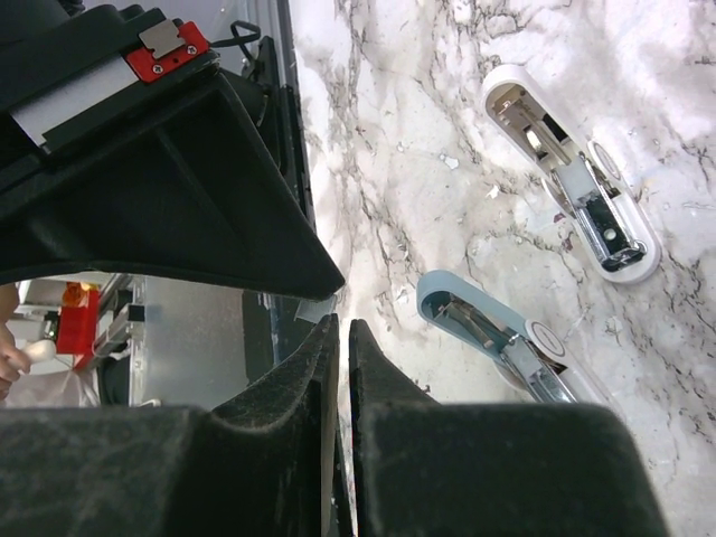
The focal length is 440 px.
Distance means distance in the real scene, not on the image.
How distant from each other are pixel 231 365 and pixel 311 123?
27.9cm

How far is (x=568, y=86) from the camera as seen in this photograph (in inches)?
9.24

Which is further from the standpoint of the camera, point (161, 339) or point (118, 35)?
point (161, 339)

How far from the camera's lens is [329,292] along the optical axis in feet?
0.49

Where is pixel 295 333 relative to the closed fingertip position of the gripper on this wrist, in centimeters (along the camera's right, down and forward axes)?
(-5.5, 3.8, 25.9)

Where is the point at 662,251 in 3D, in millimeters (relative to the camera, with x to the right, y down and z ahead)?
(133, -9, 192)

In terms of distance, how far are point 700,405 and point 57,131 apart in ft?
0.78

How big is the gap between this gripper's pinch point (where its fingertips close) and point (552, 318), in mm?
130

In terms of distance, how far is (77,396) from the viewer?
3.264 feet

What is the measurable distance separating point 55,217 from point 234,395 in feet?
1.32

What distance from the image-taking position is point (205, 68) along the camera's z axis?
0.374ft

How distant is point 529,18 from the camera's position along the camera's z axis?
0.26m

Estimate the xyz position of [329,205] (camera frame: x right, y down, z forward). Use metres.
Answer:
(-0.029, -0.059, 0.393)

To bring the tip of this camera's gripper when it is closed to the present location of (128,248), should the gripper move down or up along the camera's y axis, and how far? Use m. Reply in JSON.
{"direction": "up", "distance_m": 0.026}

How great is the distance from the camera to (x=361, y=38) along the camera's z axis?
38.8cm

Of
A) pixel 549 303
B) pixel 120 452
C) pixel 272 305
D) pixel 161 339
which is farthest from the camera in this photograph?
pixel 161 339

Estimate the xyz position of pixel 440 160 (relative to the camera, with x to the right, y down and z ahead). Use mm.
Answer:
(54, -76, 299)

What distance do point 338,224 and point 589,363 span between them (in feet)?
0.75

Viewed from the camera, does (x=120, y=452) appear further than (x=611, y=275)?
No

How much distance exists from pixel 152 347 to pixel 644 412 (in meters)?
0.72

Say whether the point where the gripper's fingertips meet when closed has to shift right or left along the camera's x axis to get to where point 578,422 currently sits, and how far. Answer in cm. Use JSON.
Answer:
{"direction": "right", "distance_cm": 2.2}

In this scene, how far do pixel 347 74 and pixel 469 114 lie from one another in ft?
0.52

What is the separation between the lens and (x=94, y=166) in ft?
0.36

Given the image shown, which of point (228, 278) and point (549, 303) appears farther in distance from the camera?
point (549, 303)

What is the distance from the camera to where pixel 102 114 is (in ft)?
0.34

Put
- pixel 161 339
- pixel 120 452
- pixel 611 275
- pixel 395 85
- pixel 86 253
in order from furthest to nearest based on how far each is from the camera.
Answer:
1. pixel 161 339
2. pixel 395 85
3. pixel 611 275
4. pixel 86 253
5. pixel 120 452

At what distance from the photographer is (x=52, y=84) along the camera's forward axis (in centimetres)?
10.0
